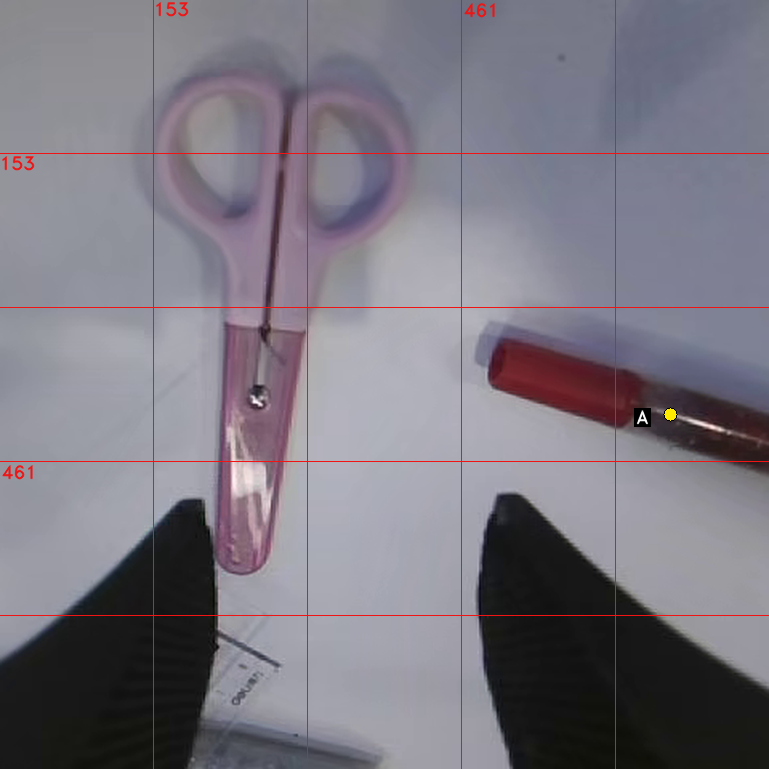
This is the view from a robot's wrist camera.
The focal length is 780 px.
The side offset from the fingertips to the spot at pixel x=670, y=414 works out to 3.1 inches to the right.
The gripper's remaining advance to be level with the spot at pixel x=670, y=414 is 2.4 inches.
